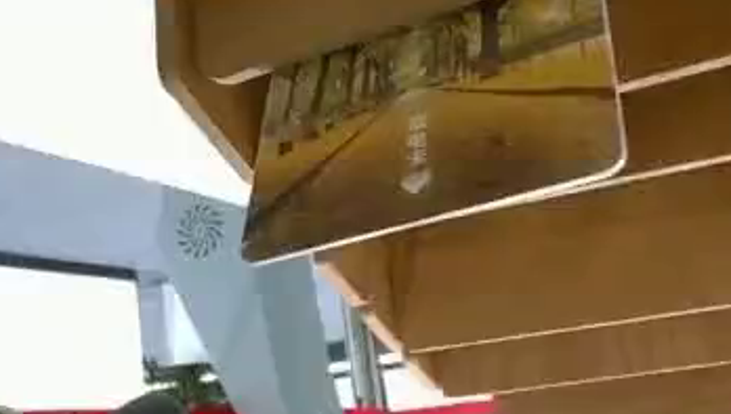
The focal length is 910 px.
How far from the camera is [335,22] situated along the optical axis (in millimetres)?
147

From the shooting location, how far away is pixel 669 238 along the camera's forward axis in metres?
0.213

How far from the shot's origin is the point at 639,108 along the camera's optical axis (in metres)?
0.175

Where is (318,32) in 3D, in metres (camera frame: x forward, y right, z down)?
(0.149, -0.008, -0.028)

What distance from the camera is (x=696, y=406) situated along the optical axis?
0.251m

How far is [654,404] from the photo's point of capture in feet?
0.836

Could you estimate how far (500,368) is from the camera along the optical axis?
244 millimetres

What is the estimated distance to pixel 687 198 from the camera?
0.702 feet

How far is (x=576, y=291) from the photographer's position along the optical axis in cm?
21.8

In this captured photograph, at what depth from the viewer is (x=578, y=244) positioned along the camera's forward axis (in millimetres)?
220
